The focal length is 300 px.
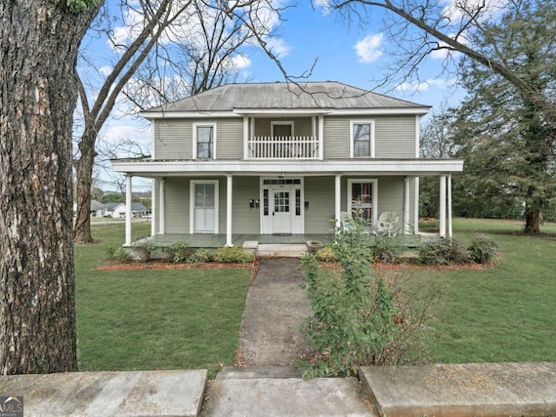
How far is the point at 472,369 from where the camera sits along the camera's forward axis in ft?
5.73

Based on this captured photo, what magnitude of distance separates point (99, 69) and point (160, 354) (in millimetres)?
10137

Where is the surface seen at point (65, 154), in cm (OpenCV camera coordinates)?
(-147, -37, 206)

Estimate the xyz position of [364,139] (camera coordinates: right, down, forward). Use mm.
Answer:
(3578, -2870, 12477)

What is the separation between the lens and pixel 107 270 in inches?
316

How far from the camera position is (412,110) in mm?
11948

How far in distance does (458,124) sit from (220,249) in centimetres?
1537

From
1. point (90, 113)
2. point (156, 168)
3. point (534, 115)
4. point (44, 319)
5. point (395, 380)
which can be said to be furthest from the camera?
point (534, 115)

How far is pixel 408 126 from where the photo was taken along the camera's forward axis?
12339mm

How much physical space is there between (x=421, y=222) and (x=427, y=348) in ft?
67.5

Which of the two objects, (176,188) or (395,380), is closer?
(395,380)

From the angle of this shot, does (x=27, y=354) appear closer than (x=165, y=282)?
Yes

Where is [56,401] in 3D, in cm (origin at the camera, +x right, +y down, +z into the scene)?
(-107, 93, 144)

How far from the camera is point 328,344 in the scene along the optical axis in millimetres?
2196

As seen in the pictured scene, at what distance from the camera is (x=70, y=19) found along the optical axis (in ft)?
6.67

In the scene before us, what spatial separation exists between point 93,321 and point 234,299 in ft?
7.34

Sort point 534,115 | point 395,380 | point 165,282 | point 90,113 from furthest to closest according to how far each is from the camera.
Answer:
point 534,115 > point 90,113 > point 165,282 > point 395,380

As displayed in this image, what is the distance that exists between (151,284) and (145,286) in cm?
17

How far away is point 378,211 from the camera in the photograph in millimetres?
12629

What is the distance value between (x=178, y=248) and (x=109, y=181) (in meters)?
22.3

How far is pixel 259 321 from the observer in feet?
14.9

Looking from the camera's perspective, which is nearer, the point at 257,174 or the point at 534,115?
the point at 257,174

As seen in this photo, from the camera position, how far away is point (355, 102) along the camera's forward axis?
509 inches
